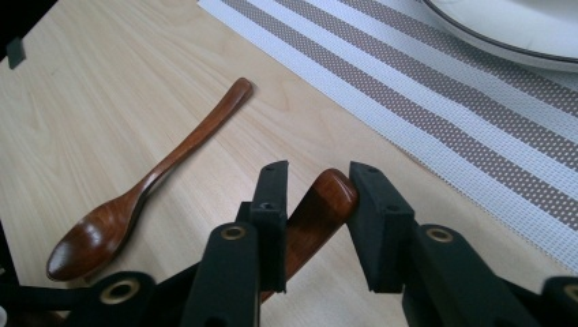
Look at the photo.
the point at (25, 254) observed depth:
9 inches.
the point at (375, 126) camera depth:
7 inches.
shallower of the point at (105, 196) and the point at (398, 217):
The point at (398, 217).
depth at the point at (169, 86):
9 inches.
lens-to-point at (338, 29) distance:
8 inches.
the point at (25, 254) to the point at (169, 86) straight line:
7 inches.
